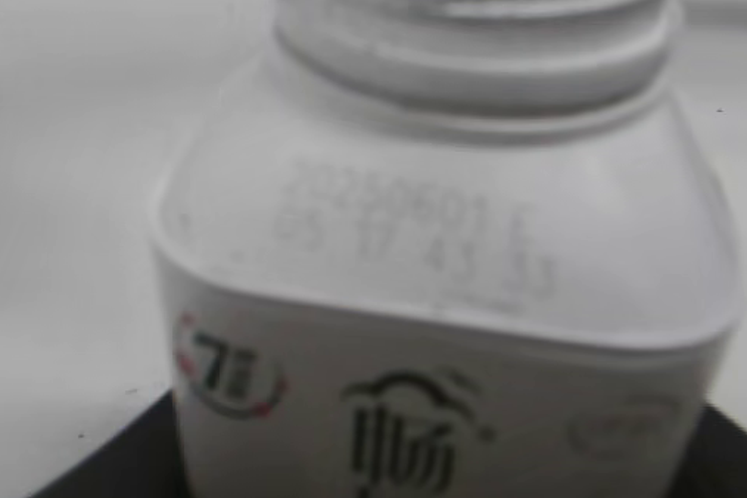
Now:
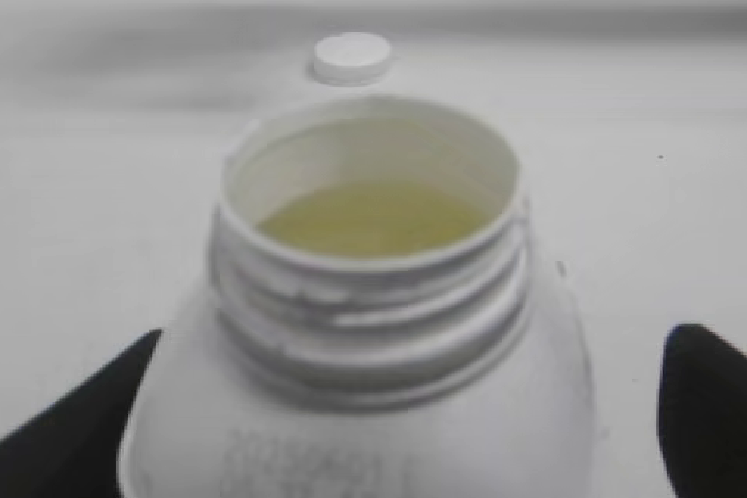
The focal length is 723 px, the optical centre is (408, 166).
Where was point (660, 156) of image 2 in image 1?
[720, 113]
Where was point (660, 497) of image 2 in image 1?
hidden
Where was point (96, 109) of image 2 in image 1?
[127, 24]
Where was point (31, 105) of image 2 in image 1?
[61, 15]
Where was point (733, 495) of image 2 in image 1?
on the gripper
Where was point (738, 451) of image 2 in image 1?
on the gripper
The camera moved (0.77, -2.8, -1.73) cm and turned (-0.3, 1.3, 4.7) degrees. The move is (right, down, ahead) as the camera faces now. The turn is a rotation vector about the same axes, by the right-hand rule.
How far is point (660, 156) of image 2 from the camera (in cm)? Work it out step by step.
In image 1: (720, 113)
Lens distortion: small
With the camera's turn undone = (720, 113) rotated by (0.3, -1.3, -4.7) degrees = (695, 85)
Shift in y = 85 - 156 = -71 px
Pixels from centre = 85 - 166 = -81 px
Depth = (focal length * move down - pixels from centre * move ahead) / shift = (723 * (-2.8) - (-81) * (-1.73)) / (-71) = (-2024.4 - 140.13) / (-71) = -2164.53 / (-71) = 30.5 cm
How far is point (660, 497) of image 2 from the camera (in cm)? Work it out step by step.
In image 1: hidden, so can't triangulate
Depth ~ 17.9 cm
